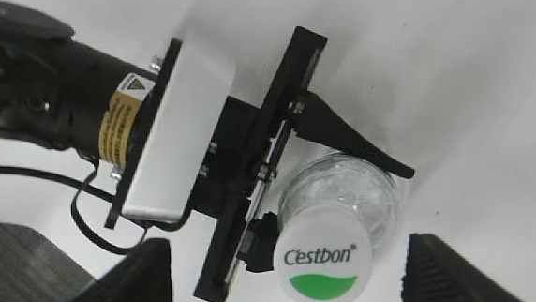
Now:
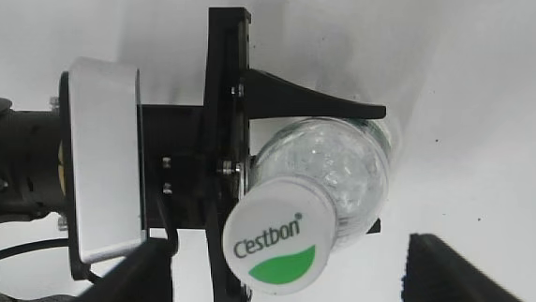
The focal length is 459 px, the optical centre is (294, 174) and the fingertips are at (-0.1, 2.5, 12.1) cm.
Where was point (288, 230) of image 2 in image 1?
[340, 255]
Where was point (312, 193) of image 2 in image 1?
[363, 230]
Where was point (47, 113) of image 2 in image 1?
[110, 59]
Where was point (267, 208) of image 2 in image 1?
[328, 231]
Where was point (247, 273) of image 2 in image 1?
[288, 279]
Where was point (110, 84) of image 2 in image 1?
[212, 70]
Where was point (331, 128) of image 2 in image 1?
[370, 173]
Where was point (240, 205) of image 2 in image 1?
[303, 219]
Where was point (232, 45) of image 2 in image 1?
[303, 66]
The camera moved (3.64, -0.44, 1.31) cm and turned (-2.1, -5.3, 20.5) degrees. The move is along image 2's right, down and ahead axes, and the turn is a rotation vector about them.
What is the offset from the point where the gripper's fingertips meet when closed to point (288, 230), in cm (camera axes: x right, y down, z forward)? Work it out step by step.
Match in image 1: (340, 255)
Lens distortion: small
Without the rotation = (340, 255) rotated by (2.1, 5.3, -20.5) degrees = (405, 210)
Parallax in x = 405 - 288 = 117 px
Pixels from centre = 405 - 294 = 111 px
Depth = (focal length * move right - pixels from centre * move ahead) / parallax = (459 * 3.64 - 111 * 1.31) / 117 = (1670.76 - 145.41) / 117 = 1525.35 / 117 = 13.0 cm
Right of the camera = (x - centre x) * depth / focal length = (288 - 294) * 13.0 / 459 = -0.2 cm
Down from the camera = (y - centre y) * depth / focal length = (230 - 174) * 13.0 / 459 = 1.6 cm
Offset = (right, down, depth) - fingertips = (-0.2, 1.6, 13.0) - (-0.1, 2.5, 12.1) = (-0.1, -0.9, 0.9) cm
Between the fingers? maybe
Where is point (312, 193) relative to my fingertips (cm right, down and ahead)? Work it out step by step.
Match in image 1: (363, 230)
Lens distortion: small
Without the rotation = (363, 230) rotated by (2.1, 5.3, -20.5) degrees = (419, 179)
Parallax in x = 419 - 312 = 107 px
Pixels from centre = 419 - 294 = 125 px
Depth = (focal length * move right - pixels from centre * move ahead) / parallax = (459 * 3.64 - 125 * 1.31) / 107 = (1670.76 - 163.75) / 107 = 1507.01 / 107 = 14.1 cm
Right of the camera = (x - centre x) * depth / focal length = (312 - 294) * 14.1 / 459 = 0.6 cm
Down from the camera = (y - centre y) * depth / focal length = (193 - 174) * 14.1 / 459 = 0.6 cm
Offset = (right, down, depth) - fingertips = (0.6, 0.6, 14.1) - (-0.1, 2.5, 12.1) = (0.7, -1.9, 2.0) cm
Between the fingers? no
